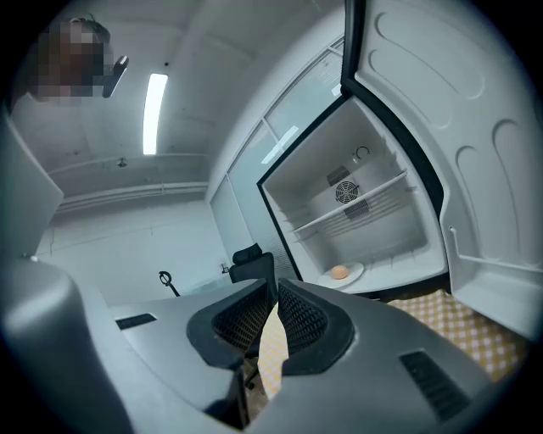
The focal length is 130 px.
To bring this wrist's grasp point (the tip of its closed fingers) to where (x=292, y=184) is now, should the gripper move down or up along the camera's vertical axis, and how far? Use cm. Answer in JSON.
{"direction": "up", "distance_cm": 18.2}

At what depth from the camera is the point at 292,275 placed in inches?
57.53

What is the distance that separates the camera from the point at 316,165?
42.8 centimetres

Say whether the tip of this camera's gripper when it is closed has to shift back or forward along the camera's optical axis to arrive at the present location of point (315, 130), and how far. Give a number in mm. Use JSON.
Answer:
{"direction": "forward", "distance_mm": 174}

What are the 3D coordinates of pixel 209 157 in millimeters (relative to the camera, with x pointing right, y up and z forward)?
(-1367, 1314, 2513)

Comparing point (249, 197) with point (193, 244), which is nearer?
point (249, 197)

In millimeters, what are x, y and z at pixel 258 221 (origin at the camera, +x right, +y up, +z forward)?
(-188, -64, 1729)

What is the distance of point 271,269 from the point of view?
3.891 feet

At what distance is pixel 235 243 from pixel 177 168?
2.268 m

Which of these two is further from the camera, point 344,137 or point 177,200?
point 177,200

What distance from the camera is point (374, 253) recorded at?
382 millimetres

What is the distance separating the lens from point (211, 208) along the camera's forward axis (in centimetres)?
284.7

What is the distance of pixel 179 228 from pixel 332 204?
111.38 inches

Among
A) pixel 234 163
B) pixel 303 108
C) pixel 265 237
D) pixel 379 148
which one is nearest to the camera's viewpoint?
pixel 379 148

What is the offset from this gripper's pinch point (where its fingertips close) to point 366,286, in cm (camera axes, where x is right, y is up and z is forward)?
(24.5, -12.5, 15.3)

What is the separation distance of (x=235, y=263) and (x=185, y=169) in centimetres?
269.9

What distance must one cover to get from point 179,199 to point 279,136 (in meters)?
2.565

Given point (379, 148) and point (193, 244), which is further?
point (193, 244)

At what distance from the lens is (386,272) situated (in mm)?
255

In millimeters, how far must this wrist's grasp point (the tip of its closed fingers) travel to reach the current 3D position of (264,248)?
1676

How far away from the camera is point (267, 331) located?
1.080ft

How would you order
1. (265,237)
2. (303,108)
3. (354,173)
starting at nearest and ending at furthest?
(354,173) < (303,108) < (265,237)

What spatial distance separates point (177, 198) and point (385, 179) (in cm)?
334.3

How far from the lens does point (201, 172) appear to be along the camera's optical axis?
9.485 feet

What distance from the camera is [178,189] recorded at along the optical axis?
2.336 metres

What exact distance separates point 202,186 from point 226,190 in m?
0.942

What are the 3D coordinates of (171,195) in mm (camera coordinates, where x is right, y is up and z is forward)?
(-2269, 489, 2453)
